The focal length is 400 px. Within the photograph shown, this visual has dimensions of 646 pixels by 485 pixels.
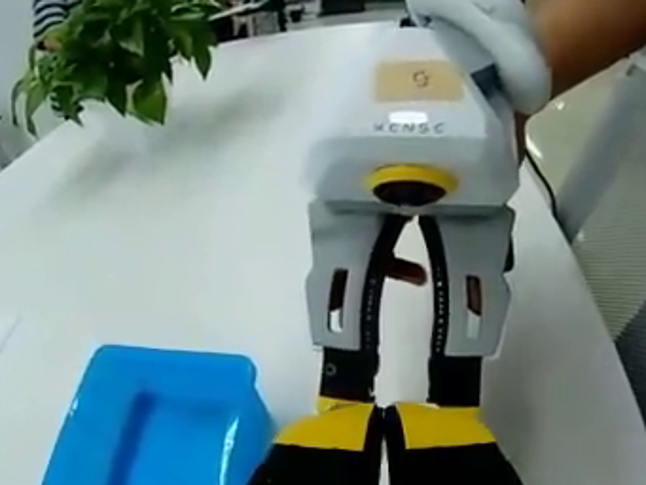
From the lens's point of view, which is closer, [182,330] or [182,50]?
[182,330]

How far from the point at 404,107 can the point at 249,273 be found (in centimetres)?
28.2

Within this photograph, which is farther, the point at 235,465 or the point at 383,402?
the point at 383,402

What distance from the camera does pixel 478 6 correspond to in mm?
101

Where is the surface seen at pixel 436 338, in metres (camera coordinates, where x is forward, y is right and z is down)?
(0.158, 0.046, 0.040)

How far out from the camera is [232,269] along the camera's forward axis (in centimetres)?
37.2

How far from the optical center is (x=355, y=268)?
17.0 cm

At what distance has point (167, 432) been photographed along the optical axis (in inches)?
9.43

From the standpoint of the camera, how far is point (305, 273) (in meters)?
0.35

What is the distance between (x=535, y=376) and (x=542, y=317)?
0.06 m

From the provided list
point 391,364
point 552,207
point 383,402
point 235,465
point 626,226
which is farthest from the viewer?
point 552,207

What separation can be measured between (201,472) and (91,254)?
0.32m

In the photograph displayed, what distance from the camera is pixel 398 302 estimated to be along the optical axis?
0.31 meters

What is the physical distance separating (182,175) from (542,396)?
1.718ft

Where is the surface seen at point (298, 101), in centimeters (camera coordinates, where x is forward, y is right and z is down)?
(74.7, -5.3, -27.3)

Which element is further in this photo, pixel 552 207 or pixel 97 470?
pixel 552 207

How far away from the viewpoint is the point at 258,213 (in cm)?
44.2

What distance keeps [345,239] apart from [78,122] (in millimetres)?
655

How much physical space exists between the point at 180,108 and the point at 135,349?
0.75 meters

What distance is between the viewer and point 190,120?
2.501ft

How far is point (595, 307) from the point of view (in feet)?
0.85

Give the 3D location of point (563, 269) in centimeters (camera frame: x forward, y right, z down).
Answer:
(29.8, 20.4, 2.6)

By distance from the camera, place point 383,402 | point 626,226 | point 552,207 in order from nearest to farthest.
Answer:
point 383,402 < point 626,226 < point 552,207
